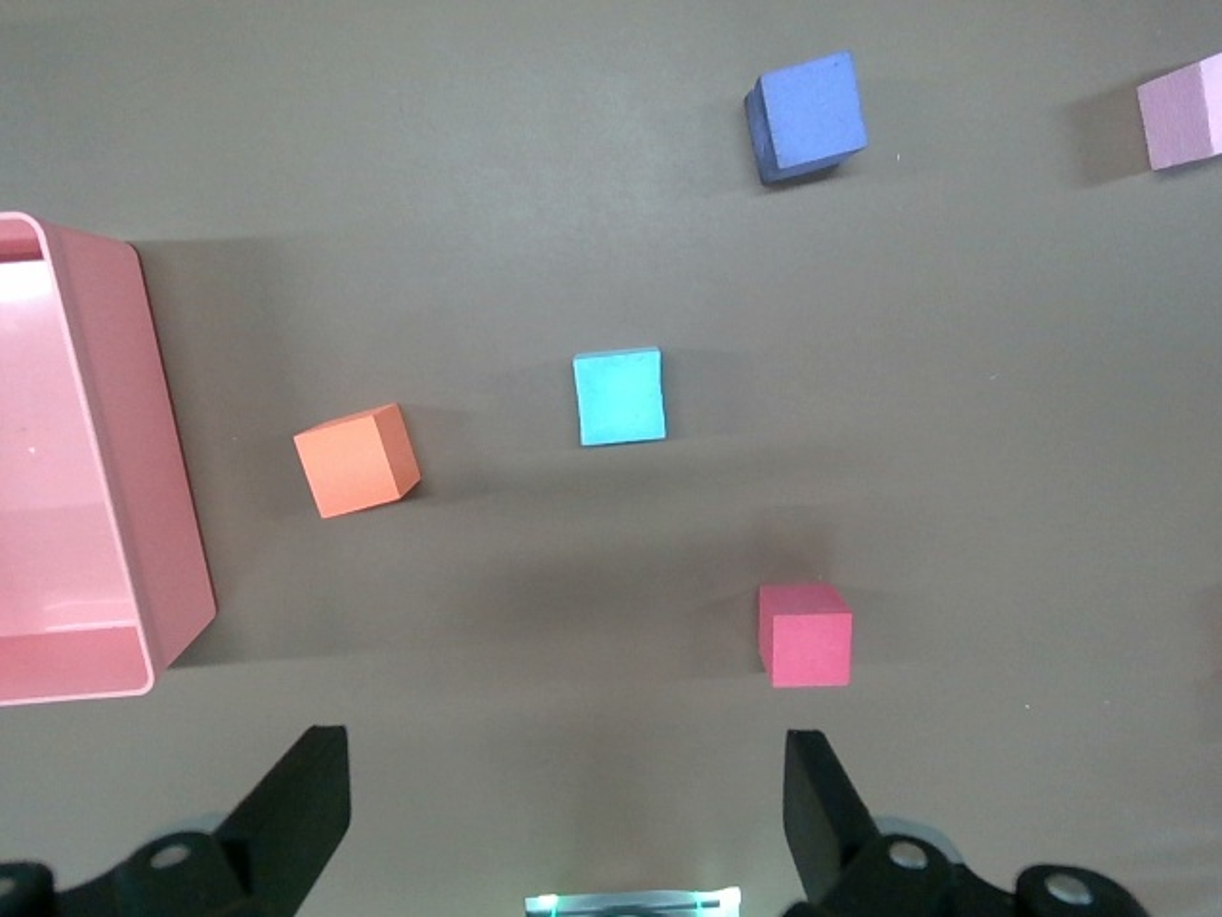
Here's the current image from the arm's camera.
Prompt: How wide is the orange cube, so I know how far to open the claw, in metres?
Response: Approx. 0.078 m.

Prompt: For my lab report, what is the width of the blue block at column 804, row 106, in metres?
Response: Approx. 0.071 m.

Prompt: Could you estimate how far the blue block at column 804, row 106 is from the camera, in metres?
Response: Approx. 0.465 m.

